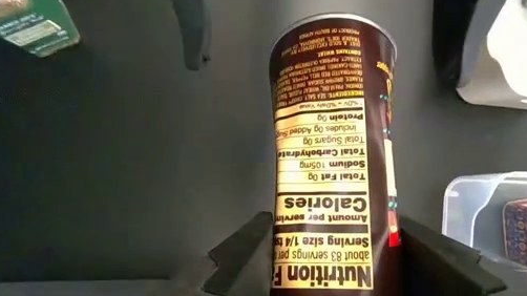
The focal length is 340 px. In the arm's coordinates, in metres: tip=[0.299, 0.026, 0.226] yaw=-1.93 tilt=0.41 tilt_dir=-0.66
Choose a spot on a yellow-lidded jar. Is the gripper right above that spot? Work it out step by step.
Yellow-lidded jar: at (330, 157)
Going straight down, the gripper lands at: (335, 225)
Error right in the image ≈ -0.005 m
Error up in the image ≈ 0.021 m
Image right, in the arm's axes = (cos(yaw), sin(yaw)) = (cos(-1.93), sin(-1.93)) = (-0.352, -0.936)
Image up, in the arm's axes = (-sin(yaw), cos(yaw)) = (0.936, -0.352)
Move = error right × image right + error up × image up = -0.005 × (-0.352, -0.936) + 0.021 × (0.936, -0.352) = (0.021, -0.003) m
Goal = tip + move = (0.299, 0.026) + (0.021, -0.003) = (0.320, 0.023) m
Length of the move = √(0.021² + (-0.003)²) = 0.021 m
Lined up (within 0.02 m)? 0.021 ≥ 0.02, so no
